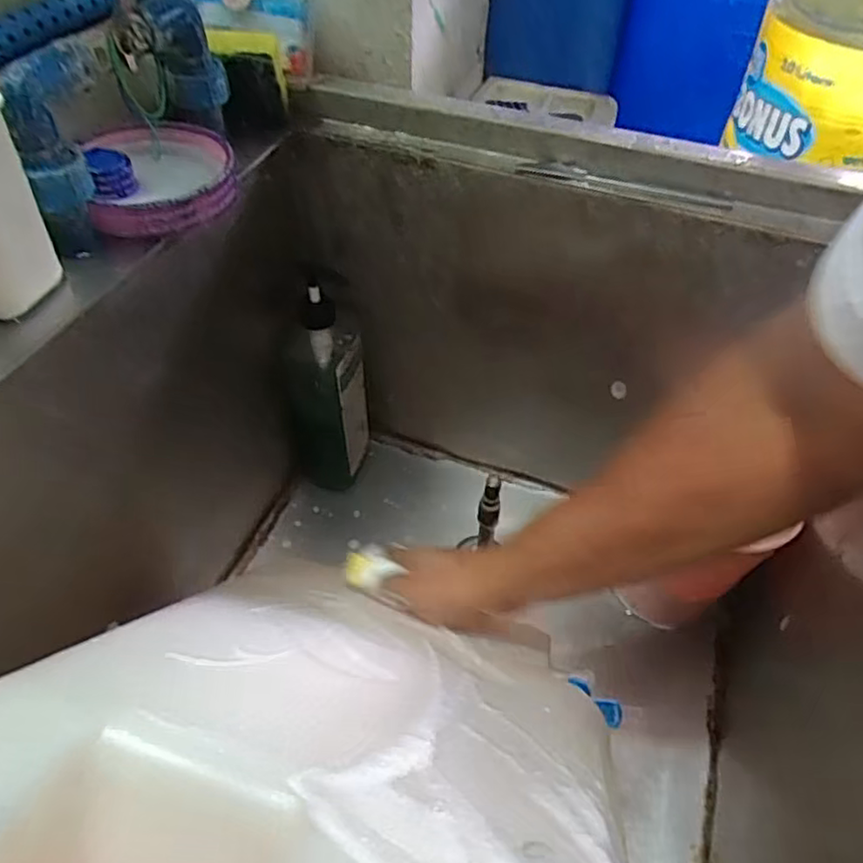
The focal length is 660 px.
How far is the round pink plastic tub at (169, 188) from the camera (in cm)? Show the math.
Opposite edges: (82, 147), (232, 148)
Real span: about 11.3 cm
Apparent span = sqrt((232 - 82)^2 + (148 - 147)^2) = 150 px
Depth = focal length * real span / apparent span = 660 * 11.3 / 150 = 49.7 cm
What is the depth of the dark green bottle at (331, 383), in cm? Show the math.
Opposite edges: (314, 278), (334, 490)
Real span: about 23.6 cm
Apparent span = sqrt((334 - 314)^2 + (490 - 278)^2) = 213 px
Depth = focal length * real span / apparent span = 660 * 23.6 / 213 = 73.1 cm
